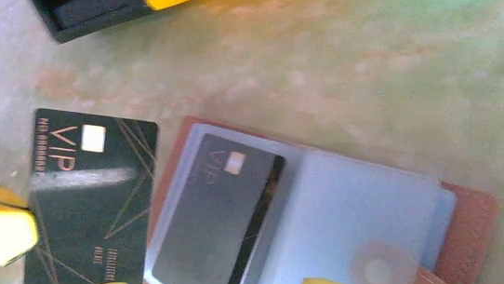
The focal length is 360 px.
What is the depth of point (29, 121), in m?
0.365
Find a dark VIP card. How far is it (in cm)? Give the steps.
Position in the image: (93, 160)
Endpoints: (30, 202), (149, 215)
Apparent span = sqrt((149 - 30)^2 + (215 - 202)^2) = 120 px
Real span ≈ 5.2 cm
Depth = focal length * real span / apparent span = 360 * 5.2 / 120 = 15.6 cm
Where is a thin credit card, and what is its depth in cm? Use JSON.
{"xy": [228, 192], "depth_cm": 18.5}
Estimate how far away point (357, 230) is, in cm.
14.1
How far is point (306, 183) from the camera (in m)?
0.160
